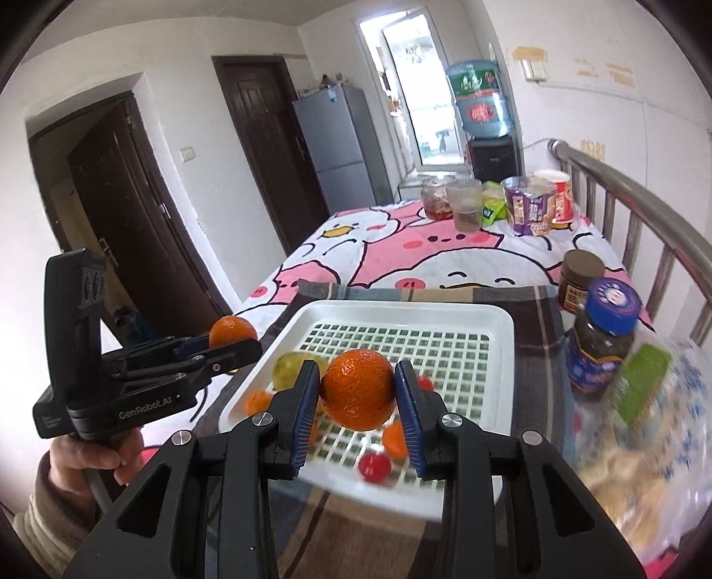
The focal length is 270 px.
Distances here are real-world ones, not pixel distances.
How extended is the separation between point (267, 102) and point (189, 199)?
1.209 meters

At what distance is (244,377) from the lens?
394 millimetres

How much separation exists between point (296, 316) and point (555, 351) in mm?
380

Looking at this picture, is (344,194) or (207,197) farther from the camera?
(344,194)

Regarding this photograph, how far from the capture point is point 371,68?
207.5cm

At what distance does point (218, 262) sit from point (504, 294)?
5.641ft

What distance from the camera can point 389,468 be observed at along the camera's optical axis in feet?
0.678

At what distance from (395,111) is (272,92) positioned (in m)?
1.426

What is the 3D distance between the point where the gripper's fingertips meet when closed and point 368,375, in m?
0.016

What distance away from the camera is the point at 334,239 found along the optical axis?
0.752 meters

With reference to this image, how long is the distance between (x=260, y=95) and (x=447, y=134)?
2.031 metres

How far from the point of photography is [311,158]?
7.699 feet

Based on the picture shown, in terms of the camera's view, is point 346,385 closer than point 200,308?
Yes

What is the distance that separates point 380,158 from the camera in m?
2.528

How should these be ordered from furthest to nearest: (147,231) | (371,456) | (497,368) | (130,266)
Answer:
1. (130,266)
2. (147,231)
3. (497,368)
4. (371,456)

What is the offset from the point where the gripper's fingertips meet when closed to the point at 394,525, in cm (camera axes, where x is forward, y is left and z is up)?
(5.1, -3.5, -16.8)

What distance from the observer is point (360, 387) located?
0.112 m

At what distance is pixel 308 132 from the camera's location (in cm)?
216.4

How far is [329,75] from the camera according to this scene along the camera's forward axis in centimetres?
220.7

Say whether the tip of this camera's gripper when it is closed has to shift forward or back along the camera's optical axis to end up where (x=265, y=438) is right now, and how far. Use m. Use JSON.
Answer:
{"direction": "back", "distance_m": 0.061}

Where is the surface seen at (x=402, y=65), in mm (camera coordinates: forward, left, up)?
(2180, -534, 2556)

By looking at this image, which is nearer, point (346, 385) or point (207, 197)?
point (346, 385)

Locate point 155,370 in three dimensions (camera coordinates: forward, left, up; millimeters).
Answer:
(129, 119, -44)

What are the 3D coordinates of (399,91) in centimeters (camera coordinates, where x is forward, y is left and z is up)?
(238.9, -50.9, 229.3)

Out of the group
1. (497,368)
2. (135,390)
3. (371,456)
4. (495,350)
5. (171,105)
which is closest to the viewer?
(135,390)

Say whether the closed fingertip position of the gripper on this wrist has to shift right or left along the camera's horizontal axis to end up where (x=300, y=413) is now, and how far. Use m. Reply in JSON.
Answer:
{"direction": "left", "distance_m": 0.018}

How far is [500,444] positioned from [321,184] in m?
2.686
